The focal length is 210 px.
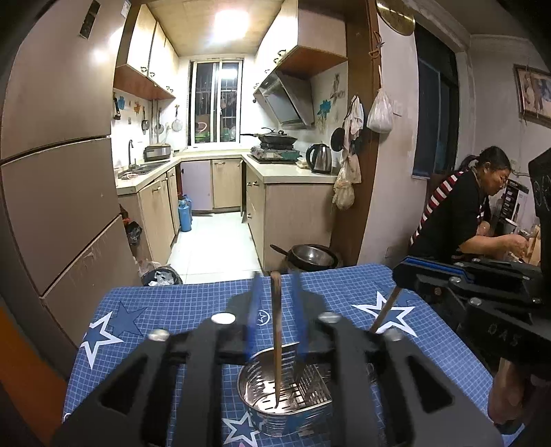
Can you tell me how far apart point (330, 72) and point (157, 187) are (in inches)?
64.24

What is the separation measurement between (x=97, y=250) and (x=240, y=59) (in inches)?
120.95

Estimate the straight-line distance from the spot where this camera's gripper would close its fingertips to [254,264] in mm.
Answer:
1683

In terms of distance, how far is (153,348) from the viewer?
0.06m

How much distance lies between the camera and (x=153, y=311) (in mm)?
368

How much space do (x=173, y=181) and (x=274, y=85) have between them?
139.7 cm

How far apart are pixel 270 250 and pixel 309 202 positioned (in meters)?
0.43

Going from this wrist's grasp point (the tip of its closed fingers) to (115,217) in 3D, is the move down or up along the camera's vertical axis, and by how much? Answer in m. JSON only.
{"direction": "up", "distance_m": 0.077}

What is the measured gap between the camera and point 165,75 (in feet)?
5.53

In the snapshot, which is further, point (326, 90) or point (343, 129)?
point (326, 90)

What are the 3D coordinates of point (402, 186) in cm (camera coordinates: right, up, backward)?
(82.4, 26.9, -119.2)

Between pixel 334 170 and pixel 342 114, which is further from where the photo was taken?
pixel 334 170

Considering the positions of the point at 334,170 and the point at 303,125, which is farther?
the point at 303,125

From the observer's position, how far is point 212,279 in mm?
1562

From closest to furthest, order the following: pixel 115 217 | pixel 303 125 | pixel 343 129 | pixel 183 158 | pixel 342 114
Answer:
pixel 115 217 < pixel 343 129 < pixel 342 114 < pixel 303 125 < pixel 183 158

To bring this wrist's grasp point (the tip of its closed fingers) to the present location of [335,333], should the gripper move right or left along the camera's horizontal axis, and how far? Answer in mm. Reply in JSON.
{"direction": "right", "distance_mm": 22}

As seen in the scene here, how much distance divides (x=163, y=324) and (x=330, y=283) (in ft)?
1.27

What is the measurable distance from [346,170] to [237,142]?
7.421 ft

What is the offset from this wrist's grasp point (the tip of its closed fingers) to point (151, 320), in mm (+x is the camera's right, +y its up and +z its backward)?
(-254, -154, -214)

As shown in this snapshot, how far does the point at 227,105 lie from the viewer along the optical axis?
8.870 feet

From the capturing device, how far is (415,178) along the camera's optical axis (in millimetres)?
1204

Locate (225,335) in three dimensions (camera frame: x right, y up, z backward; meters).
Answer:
(-0.019, -0.041, -0.071)

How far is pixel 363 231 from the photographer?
1.25 meters

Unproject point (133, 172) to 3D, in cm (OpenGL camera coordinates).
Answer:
(-124.3, 47.9, -148.2)

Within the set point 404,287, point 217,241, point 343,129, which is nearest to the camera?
point 404,287

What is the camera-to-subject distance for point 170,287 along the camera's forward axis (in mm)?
443

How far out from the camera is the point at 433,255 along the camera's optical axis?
0.83 metres
